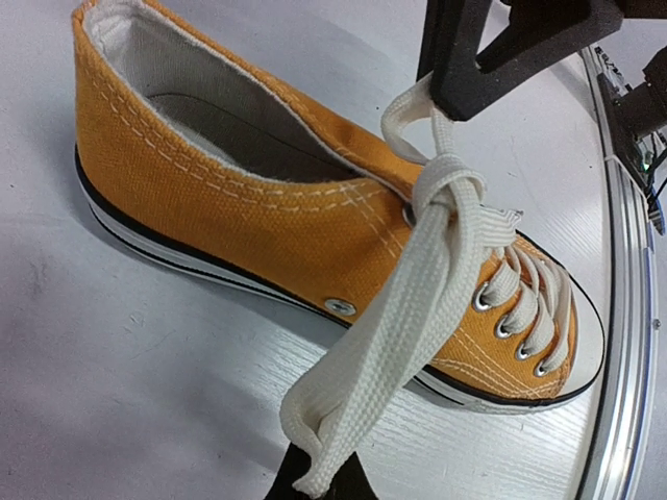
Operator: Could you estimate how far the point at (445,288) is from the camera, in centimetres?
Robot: That's 6.9 centimetres.
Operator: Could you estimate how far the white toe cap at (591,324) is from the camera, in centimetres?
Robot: That's 13.4 centimetres.
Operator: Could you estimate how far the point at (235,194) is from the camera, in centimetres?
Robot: That's 7.3 centimetres.
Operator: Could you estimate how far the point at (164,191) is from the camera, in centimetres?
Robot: That's 7.6 centimetres.
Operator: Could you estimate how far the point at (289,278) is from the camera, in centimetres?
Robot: That's 9.0 centimetres.
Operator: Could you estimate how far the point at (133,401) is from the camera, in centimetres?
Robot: That's 10.0 centimetres.
